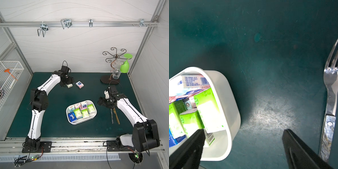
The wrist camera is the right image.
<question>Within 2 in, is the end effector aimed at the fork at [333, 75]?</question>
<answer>no</answer>
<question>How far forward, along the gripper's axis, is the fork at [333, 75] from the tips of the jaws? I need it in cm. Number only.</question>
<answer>7.2</answer>
